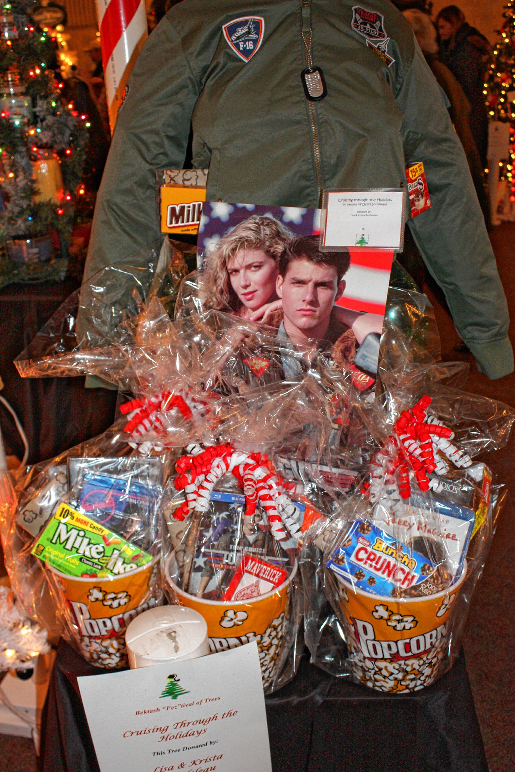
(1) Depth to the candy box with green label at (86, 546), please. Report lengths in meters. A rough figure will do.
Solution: Approx. 1.2 meters.
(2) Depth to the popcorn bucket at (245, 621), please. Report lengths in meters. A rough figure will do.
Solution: Approx. 1.1 meters.
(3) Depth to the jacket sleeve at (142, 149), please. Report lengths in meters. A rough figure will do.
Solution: Approx. 1.5 meters.
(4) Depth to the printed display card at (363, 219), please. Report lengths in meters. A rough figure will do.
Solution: Approx. 1.3 meters.
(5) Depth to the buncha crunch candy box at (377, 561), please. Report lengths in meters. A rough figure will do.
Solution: Approx. 1.1 meters.
